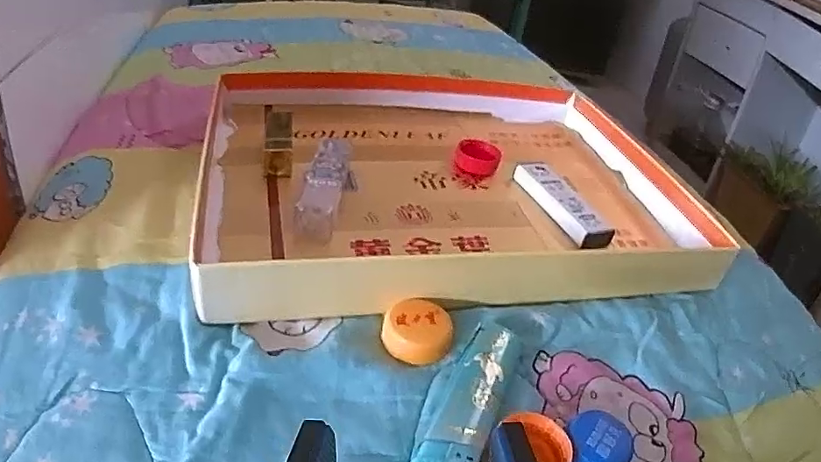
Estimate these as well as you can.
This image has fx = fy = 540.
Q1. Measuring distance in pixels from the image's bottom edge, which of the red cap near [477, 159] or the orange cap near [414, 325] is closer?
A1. the orange cap

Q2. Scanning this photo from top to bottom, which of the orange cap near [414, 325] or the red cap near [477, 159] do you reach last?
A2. the orange cap

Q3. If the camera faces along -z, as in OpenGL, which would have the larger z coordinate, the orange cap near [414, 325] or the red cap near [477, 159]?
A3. the orange cap

